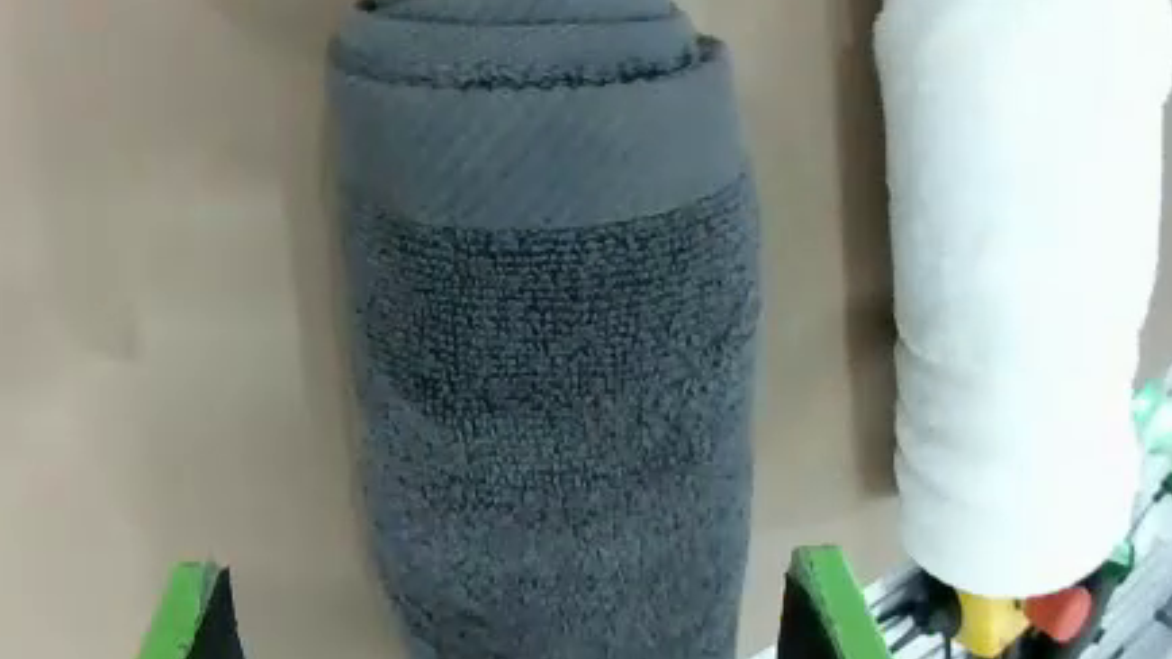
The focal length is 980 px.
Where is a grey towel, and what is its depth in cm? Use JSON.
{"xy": [552, 376], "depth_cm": 15.6}
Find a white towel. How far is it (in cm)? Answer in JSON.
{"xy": [1024, 212], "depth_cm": 22.2}
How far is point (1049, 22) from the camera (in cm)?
20.1
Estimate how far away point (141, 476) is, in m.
0.20
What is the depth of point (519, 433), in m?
0.16
